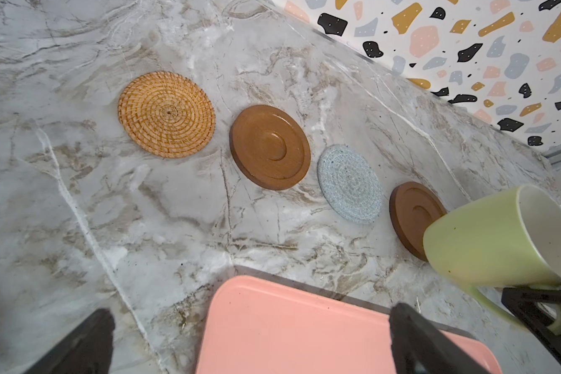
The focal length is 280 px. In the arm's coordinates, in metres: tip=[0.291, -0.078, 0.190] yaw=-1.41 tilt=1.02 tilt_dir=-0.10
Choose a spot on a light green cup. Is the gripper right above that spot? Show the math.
Light green cup: at (504, 239)
Where the gripper would land: (164, 330)
Error right in the picture ≈ 0.259 m
Error up in the picture ≈ 0.061 m
Picture right, in the arm's axes = (cos(yaw), sin(yaw)) = (cos(-1.41), sin(-1.41)) = (0.160, -0.987)
Picture up, in the arm's axes = (-sin(yaw), cos(yaw)) = (0.987, 0.160)
Move = error right × picture right + error up × picture up = 0.259 × (0.160, -0.987) + 0.061 × (0.987, 0.160) = (0.102, -0.246) m
Target = tip + move = (0.291, -0.078) + (0.102, -0.246) = (0.393, -0.324) m
Distance to move = √(0.102² + (-0.246)²) = 0.266 m
Lined up (within 0.02 m)? 0.266 ≥ 0.02, so no
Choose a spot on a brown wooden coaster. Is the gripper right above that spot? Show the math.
Brown wooden coaster: at (414, 217)
Where the gripper would land: (164, 330)
Error right in the picture ≈ 0.332 m
Error up in the picture ≈ 0.129 m
Picture right, in the arm's axes = (cos(yaw), sin(yaw)) = (cos(-1.41), sin(-1.41)) = (0.160, -0.987)
Picture up, in the arm's axes = (-sin(yaw), cos(yaw)) = (0.987, 0.160)
Move = error right × picture right + error up × picture up = 0.332 × (0.160, -0.987) + 0.129 × (0.987, 0.160) = (0.180, -0.307) m
Target = tip + move = (0.291, -0.078) + (0.180, -0.307) = (0.471, -0.385) m
Distance to move = √(0.180² + (-0.307)²) = 0.356 m
Lined up (within 0.02 m)? 0.356 ≥ 0.02, so no
